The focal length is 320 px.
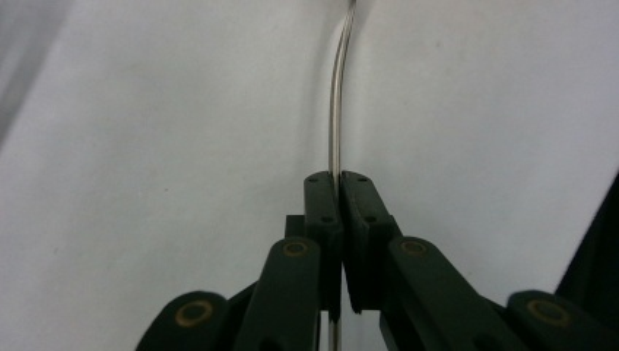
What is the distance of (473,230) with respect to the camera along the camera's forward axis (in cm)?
12.6

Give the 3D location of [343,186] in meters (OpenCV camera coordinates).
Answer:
(0.010, 0.003, 0.093)

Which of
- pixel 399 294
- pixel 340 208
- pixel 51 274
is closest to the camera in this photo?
pixel 399 294

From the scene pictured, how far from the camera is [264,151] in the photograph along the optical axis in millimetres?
121

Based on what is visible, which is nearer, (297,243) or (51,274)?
(297,243)

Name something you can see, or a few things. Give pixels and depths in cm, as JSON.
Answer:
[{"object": "handle", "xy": [336, 110], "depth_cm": 12.2}]

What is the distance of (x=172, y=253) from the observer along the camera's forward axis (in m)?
0.120

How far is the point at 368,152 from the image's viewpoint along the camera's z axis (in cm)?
12.3

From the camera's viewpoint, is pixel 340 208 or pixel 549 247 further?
pixel 549 247

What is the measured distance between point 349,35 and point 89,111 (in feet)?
0.334

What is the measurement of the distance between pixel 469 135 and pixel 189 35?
11.5 centimetres

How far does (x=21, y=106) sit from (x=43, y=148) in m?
0.017

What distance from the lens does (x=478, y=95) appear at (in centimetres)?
12.5

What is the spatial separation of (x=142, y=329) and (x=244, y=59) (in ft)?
0.361

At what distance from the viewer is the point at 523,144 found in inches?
4.97

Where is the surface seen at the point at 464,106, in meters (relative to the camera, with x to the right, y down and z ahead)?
(0.061, -0.028, 0.124)

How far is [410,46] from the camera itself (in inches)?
4.83

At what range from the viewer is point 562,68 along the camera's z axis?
0.413 ft
